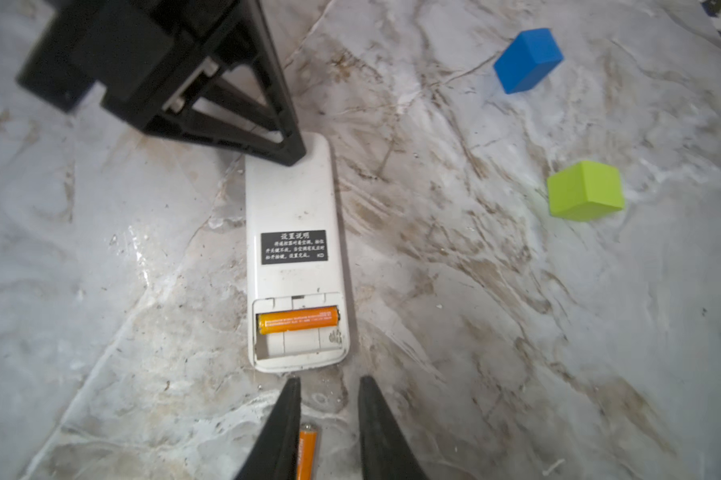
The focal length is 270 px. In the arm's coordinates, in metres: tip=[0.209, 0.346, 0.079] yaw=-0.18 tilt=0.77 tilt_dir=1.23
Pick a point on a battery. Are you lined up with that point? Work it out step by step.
Battery: pixel (276, 322)
Where the gripper would land, going straight down: (313, 369)
Offset right in the image ~ -0.020 m
Offset up in the image ~ 0.022 m
Image right, in the arm's axes = (cos(yaw), sin(yaw)) = (cos(-0.18), sin(-0.18)) = (0.984, -0.179)
Image up, in the arm's axes = (-sin(yaw), cos(yaw)) = (0.179, 0.984)
Move = offset right * image right + offset up * image up = -0.020 * (0.984, -0.179) + 0.022 * (0.179, 0.984) = (-0.016, 0.025) m
Target = tip + move = (0.209, 0.346) + (-0.016, 0.025) = (0.193, 0.371) m
Distance to move = sqrt((-0.016)**2 + 0.025**2) = 0.030 m
Lined up (within 0.02 m)? 0.030 >= 0.02, so no
